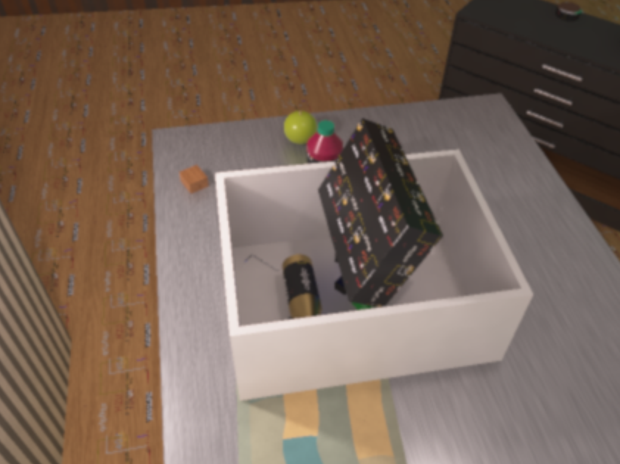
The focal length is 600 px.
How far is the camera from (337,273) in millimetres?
1021

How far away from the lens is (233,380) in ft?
2.913

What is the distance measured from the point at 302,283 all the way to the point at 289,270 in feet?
0.128

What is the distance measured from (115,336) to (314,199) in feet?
3.423

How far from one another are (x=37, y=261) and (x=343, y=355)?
148.5 cm

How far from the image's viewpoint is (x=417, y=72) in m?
2.759

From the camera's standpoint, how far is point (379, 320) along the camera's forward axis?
2.531 ft

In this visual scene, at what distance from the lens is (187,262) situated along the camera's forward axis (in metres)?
1.037

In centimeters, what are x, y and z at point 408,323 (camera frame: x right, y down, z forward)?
(13.0, 12.1, 78.9)

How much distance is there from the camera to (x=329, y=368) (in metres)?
0.842

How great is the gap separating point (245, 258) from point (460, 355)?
1.293 feet

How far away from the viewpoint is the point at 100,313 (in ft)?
6.050

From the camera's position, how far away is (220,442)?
32.50 inches

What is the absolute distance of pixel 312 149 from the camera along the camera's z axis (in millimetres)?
1091

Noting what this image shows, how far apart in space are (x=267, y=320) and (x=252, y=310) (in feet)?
0.103

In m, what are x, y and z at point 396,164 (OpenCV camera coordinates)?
(0.120, -0.093, 0.823)

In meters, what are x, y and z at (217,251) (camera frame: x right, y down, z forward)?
(-0.162, 0.034, 1.055)

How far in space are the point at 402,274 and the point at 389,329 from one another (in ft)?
0.250
